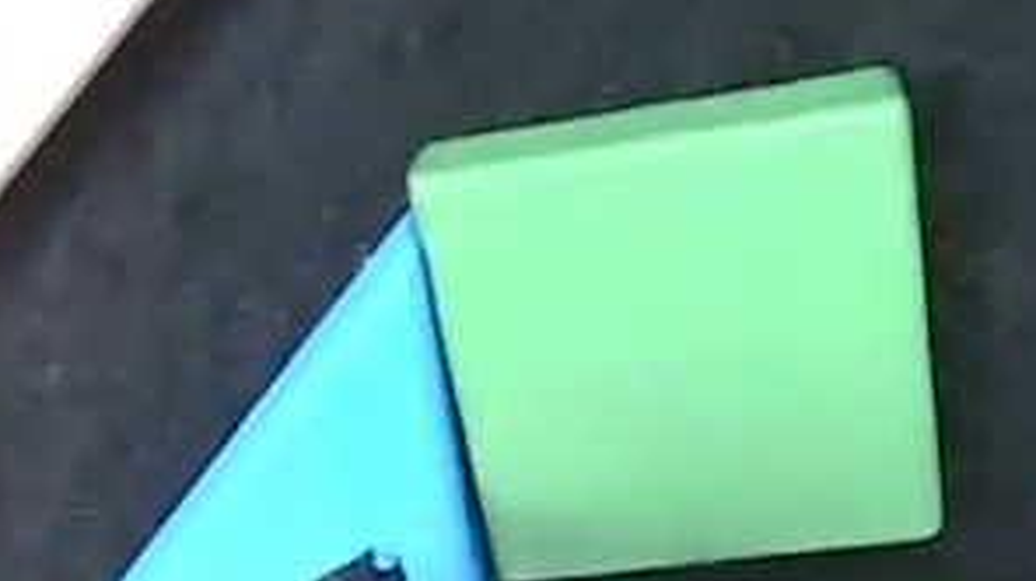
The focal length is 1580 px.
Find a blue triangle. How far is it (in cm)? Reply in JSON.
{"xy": [344, 467], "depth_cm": 13.0}
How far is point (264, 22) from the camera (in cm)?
11.8
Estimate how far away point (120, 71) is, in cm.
12.1
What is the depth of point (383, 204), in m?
0.124
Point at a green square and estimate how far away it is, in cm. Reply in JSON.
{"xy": [677, 292], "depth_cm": 11.9}
